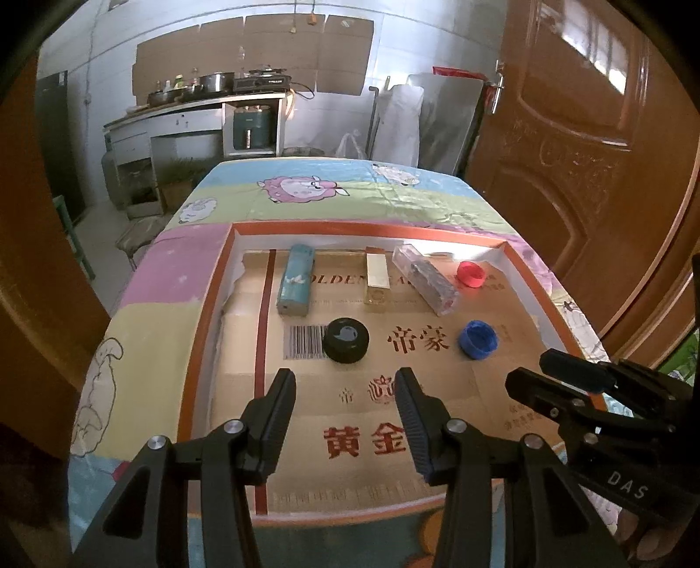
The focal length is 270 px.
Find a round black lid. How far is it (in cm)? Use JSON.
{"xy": [346, 338], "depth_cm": 17.1}
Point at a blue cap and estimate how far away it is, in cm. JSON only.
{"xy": [477, 340], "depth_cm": 18.7}
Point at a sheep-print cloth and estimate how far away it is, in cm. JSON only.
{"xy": [139, 363], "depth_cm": 14.7}
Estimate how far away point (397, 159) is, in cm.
123.0
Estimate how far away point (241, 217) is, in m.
0.292
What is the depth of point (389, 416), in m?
0.153
